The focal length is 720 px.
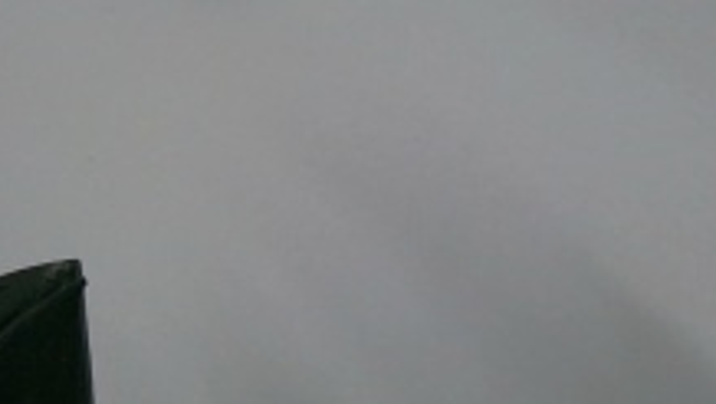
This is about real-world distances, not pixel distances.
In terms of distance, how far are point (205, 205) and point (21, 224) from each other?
0.05m

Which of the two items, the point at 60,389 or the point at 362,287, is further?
the point at 362,287

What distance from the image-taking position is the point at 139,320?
18.5cm

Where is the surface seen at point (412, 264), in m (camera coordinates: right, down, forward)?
(0.015, 0.017, 0.190)

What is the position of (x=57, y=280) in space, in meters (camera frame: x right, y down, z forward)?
(-0.035, 0.009, 0.084)

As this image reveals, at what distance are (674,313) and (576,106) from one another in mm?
75

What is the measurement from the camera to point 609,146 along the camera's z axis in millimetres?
212

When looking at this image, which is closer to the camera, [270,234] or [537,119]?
[270,234]

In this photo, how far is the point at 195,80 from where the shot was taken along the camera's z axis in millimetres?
240

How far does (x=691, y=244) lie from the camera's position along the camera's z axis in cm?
18.8

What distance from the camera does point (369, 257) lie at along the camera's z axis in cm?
19.2

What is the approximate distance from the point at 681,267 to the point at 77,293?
0.15m

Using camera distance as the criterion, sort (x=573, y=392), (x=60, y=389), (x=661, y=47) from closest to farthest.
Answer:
(x=60, y=389) < (x=573, y=392) < (x=661, y=47)

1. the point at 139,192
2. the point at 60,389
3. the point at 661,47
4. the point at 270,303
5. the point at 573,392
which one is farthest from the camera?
the point at 661,47

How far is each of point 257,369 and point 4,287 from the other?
98 mm

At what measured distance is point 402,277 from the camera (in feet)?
0.61

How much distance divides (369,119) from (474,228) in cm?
5.1

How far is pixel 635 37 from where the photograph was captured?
0.790ft

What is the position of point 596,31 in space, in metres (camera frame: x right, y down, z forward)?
(0.081, -0.058, 0.244)

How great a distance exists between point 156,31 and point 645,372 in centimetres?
19.5

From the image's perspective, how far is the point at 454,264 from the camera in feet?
0.62

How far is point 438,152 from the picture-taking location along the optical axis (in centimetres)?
21.4
